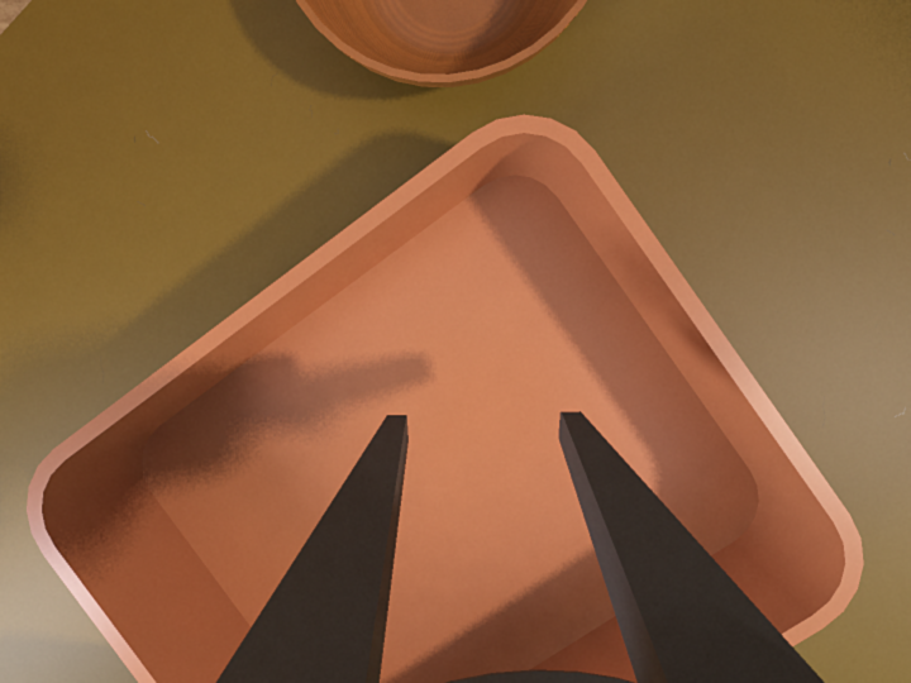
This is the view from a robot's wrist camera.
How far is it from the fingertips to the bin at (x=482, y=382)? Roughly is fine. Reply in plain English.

Distance from the claw tips to the bin at (x=482, y=382) is estimated at 7 centimeters.

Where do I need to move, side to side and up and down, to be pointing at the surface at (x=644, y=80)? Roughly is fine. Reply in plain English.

In the plane normal to the approach direction, the tool must move to align with the surface at (x=644, y=80) by 8 centimeters to the right and 12 centimeters up.

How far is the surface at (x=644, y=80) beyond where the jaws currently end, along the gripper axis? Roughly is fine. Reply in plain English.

Measured along the approach axis, the fingertips are short of the surface at (x=644, y=80) by 11 centimeters.

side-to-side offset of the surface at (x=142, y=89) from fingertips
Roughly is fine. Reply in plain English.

The side-to-side move that centers the gripper on the surface at (x=142, y=89) is 16 centimeters to the left.

